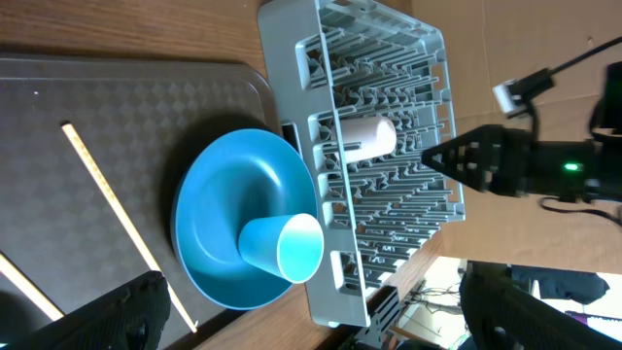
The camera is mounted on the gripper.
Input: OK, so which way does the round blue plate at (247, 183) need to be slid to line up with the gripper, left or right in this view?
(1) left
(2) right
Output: 2
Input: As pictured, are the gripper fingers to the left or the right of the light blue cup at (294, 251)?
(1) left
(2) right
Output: 2
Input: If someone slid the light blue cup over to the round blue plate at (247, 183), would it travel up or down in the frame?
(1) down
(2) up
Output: 2
